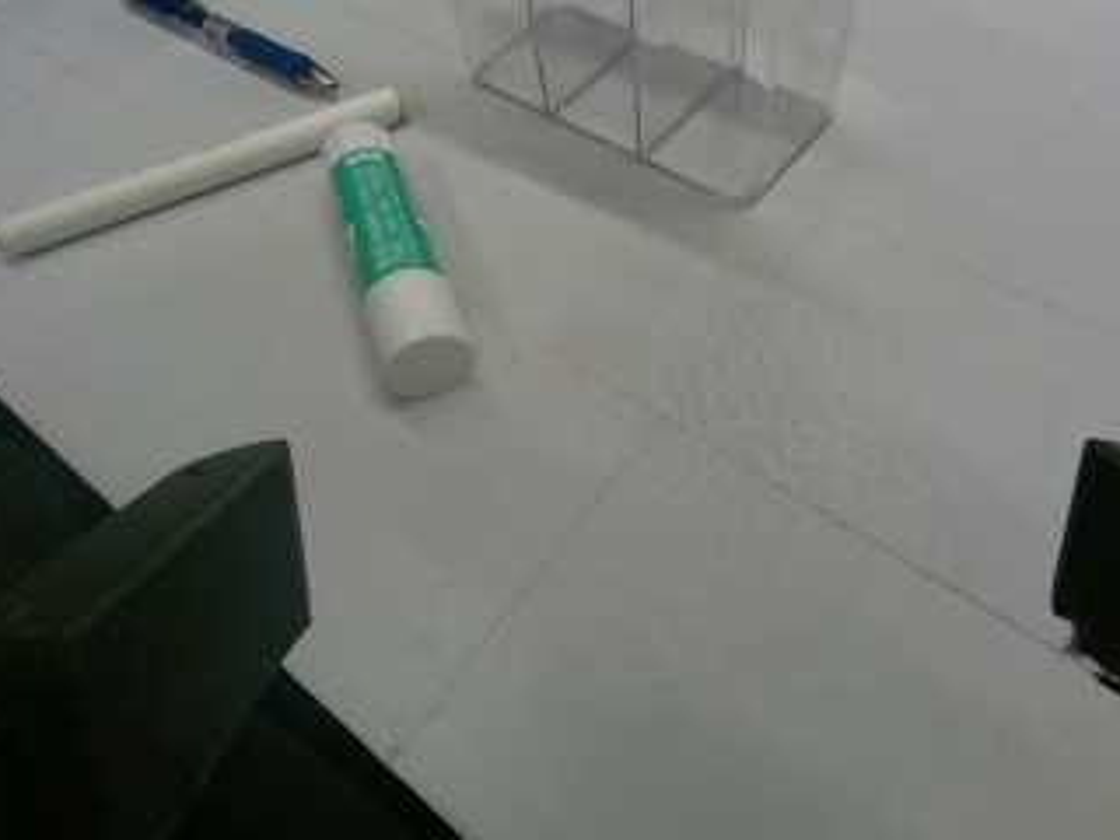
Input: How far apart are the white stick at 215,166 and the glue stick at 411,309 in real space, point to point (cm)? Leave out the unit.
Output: 12.1
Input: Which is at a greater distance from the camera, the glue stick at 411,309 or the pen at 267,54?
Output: pen
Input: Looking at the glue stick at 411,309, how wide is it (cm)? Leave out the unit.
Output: 2.1
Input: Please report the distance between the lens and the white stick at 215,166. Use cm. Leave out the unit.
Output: 26.5
